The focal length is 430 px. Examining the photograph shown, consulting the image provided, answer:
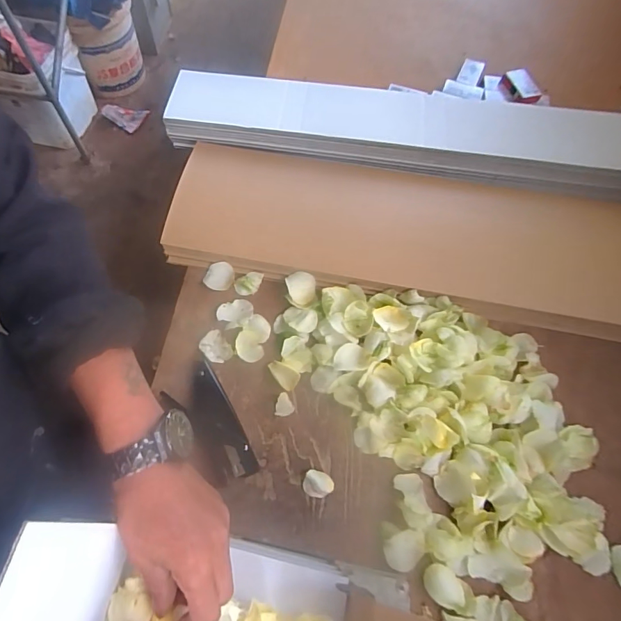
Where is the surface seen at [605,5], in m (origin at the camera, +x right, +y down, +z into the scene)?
(0.616, -0.652, 0.986)

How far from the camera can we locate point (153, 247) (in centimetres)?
128.5

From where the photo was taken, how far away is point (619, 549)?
0.542 m

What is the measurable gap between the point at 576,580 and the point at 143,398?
519mm

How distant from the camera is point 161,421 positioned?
0.322 m

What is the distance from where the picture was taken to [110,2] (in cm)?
130.2

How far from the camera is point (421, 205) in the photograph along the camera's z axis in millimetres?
667

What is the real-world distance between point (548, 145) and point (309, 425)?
55.3 cm

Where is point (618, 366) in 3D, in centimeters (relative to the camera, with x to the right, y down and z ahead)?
(40.3, 7.3, 63.9)

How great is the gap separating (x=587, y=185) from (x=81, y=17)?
5.055 ft

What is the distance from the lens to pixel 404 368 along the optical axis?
1.871 feet

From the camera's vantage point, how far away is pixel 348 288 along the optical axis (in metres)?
0.626

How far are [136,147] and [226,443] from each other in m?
1.431

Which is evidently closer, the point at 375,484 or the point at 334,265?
the point at 375,484

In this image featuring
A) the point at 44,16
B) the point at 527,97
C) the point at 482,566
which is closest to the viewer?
the point at 482,566

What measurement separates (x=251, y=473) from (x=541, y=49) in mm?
1002

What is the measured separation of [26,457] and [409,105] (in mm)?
724

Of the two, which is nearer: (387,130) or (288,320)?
(288,320)

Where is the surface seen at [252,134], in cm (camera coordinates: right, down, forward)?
(-9.7, -28.7, 67.6)

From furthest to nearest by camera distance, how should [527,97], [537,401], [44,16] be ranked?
[44,16] > [527,97] > [537,401]

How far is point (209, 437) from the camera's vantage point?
0.522m

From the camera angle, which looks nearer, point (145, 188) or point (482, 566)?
point (482, 566)

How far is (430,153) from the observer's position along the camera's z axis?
2.298 feet
